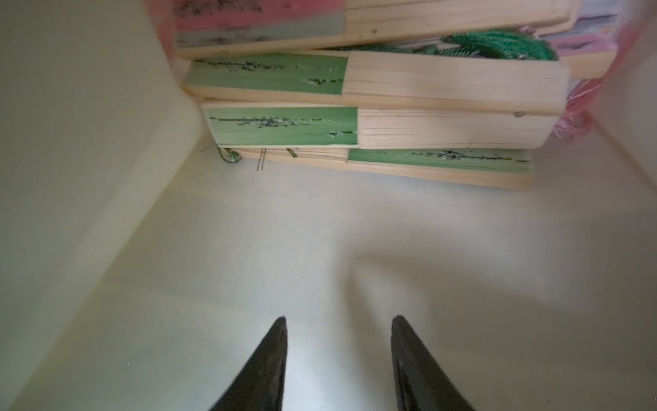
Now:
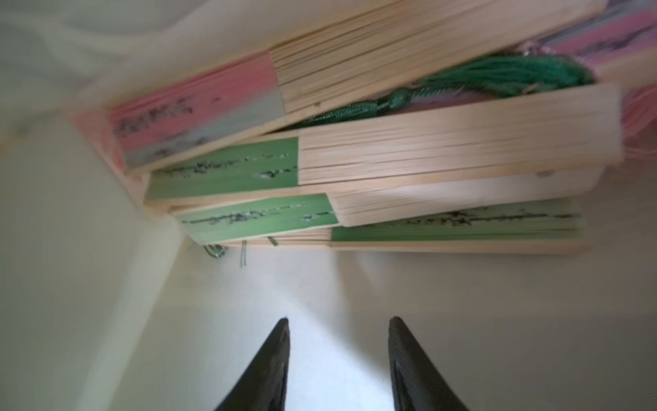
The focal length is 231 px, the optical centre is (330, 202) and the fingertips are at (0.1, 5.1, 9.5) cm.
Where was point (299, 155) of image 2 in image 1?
[346, 70]
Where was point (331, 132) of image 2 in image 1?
[376, 57]
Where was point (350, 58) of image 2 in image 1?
[407, 3]
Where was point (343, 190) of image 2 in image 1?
[378, 104]
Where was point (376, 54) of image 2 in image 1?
[427, 5]
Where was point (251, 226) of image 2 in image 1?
[278, 134]
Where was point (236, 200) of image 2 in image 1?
[274, 103]
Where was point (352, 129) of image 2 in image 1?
[394, 58]
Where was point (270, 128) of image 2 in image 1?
[327, 42]
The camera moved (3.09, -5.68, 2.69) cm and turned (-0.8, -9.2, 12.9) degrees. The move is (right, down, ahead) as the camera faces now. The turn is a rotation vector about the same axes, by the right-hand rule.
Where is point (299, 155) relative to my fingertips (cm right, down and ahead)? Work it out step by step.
Same point in image 1: (346, 70)
Lens distortion: small, but non-square pixels can throw off triangulation
Estimated depth ~ 11.2 cm
Right of the camera ~ -1.5 cm
Down from the camera ~ -2.1 cm
Offset = (right, down, depth) - fingertips = (-1.5, -2.1, 11.2) - (0.1, 5.1, 9.5) = (-1.6, -7.2, 1.7) cm
Would closing now pinch that exact spot? no
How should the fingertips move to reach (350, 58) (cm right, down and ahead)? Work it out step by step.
Same point in image 1: (407, 3)
Lens distortion: small, but non-square pixels can throw off triangulation
Estimated depth ~ 9.8 cm
Right of the camera ~ 0.8 cm
Down from the camera ~ -5.7 cm
Offset = (right, down, depth) - fingertips = (0.8, -5.7, 9.8) - (0.1, 5.1, 9.5) = (0.7, -10.8, 0.3) cm
Would closing now pinch that exact spot? no
